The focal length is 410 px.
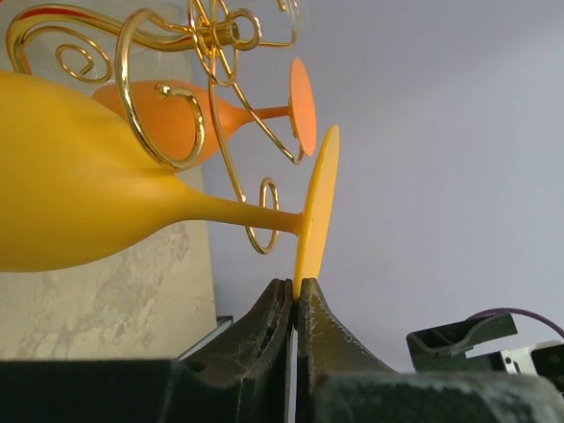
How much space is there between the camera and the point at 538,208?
733 mm

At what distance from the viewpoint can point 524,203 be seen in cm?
73.9

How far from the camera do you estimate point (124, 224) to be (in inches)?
6.10

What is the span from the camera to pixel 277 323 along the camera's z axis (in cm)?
9.9

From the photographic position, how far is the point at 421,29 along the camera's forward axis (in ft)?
2.45

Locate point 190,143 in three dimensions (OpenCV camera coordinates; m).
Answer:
(-0.070, -0.053, 0.331)

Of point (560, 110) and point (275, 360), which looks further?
point (560, 110)

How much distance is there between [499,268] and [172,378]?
2.807ft

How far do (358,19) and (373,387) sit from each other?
2.777 ft

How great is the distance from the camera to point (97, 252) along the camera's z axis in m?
0.16

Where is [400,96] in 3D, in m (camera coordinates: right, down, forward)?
(0.226, -0.218, 0.770)

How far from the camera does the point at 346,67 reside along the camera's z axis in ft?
2.60

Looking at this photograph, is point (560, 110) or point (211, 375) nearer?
point (211, 375)

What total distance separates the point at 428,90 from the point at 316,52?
228 millimetres

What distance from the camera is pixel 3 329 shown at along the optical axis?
45.0cm

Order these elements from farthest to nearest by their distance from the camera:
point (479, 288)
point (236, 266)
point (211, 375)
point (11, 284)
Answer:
point (236, 266) → point (479, 288) → point (11, 284) → point (211, 375)

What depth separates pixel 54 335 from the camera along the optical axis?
50.6 centimetres

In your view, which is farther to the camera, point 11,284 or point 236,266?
point 236,266

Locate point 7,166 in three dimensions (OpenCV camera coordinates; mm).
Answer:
(-87, -14, 138)

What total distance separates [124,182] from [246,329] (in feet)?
0.28

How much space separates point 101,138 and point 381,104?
0.70m

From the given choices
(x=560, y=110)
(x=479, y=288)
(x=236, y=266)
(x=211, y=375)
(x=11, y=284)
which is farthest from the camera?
(x=236, y=266)

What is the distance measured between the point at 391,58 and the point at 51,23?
64.2cm
